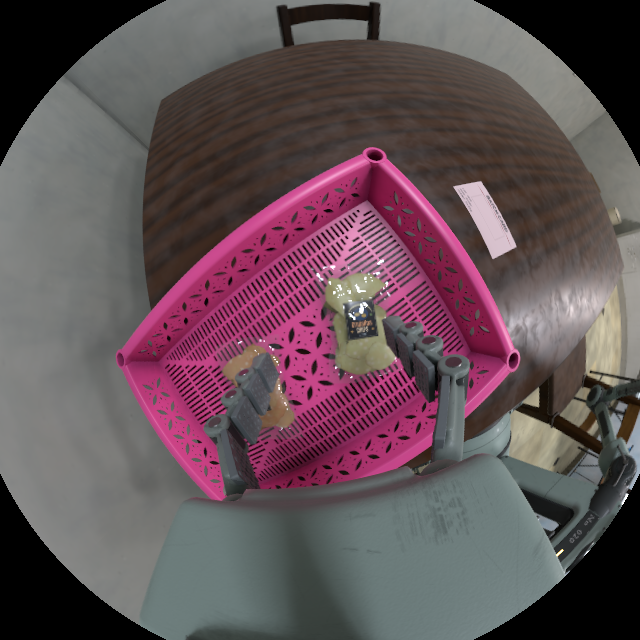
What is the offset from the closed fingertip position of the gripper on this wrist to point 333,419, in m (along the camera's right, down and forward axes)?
(0.011, 0.098, 0.098)

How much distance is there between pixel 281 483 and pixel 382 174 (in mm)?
413

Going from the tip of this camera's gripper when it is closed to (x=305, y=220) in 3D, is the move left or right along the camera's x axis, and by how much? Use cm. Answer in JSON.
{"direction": "left", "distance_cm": 2.2}

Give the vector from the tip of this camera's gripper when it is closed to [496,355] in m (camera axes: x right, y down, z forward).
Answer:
(0.208, 0.018, 0.048)

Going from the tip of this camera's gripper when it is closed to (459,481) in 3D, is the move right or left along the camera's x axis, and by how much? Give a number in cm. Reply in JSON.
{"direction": "right", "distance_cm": 2.0}

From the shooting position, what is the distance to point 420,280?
239mm

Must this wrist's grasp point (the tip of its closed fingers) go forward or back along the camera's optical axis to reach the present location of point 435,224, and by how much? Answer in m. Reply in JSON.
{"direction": "forward", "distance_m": 0.038}

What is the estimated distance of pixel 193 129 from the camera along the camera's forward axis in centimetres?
26.8

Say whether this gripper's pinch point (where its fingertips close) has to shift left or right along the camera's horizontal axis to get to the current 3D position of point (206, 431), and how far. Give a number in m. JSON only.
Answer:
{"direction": "left", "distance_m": 0.061}

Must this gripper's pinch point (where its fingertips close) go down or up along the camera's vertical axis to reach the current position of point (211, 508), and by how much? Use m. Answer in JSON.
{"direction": "down", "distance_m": 0.020}

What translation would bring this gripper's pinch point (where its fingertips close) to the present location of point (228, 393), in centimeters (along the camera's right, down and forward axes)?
(-6.0, 1.7, -3.5)

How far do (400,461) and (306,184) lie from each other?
0.312 m

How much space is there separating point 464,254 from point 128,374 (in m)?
0.442

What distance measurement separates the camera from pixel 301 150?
25.4 cm

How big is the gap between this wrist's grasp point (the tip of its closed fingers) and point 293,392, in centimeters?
12.3

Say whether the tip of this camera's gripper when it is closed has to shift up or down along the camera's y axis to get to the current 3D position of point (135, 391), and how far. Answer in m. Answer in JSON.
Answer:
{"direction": "down", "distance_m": 0.072}

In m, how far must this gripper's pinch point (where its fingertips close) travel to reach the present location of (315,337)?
0.099

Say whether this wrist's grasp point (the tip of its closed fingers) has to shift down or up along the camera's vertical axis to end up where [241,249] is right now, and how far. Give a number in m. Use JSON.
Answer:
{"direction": "up", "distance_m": 0.099}

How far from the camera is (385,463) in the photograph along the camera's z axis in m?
0.188

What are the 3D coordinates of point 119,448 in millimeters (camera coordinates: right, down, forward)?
(-560, 359, 328)
